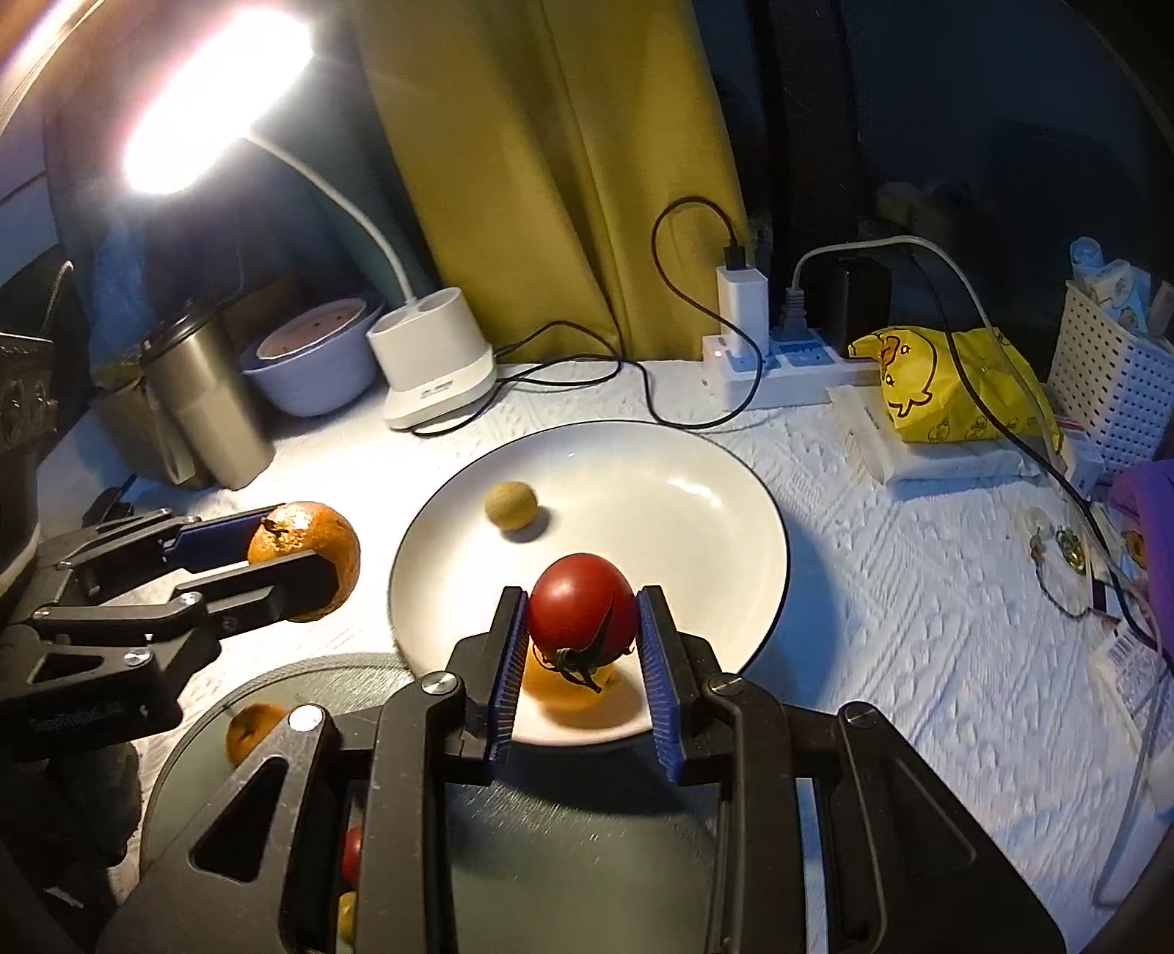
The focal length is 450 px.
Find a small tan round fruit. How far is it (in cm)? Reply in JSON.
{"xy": [512, 505], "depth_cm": 22.7}
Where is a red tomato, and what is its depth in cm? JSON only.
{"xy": [582, 607], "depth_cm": 10.9}
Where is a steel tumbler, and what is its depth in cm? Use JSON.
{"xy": [202, 404], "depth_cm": 26.9}
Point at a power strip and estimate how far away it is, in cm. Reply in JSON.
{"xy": [771, 368], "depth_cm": 27.9}
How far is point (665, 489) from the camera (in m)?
0.233
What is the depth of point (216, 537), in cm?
12.9
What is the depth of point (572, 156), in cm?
26.0
